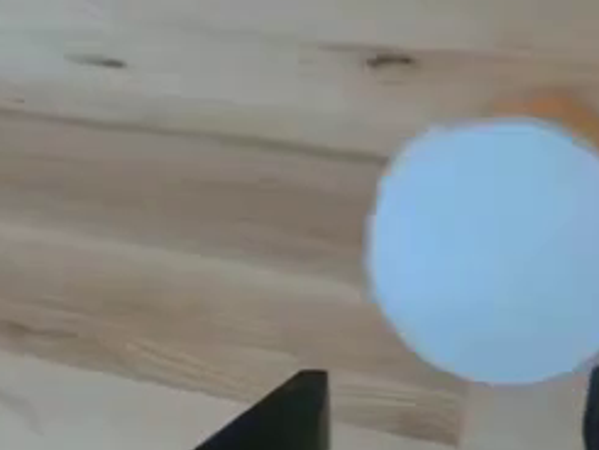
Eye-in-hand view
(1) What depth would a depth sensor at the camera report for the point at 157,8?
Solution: 20.6 cm
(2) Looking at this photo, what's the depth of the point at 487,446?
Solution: 21.0 cm
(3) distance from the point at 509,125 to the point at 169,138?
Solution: 11.7 cm
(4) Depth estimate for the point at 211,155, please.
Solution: 21.3 cm
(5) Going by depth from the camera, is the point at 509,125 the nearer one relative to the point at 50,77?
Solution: Yep
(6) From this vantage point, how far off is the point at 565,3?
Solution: 17.0 cm
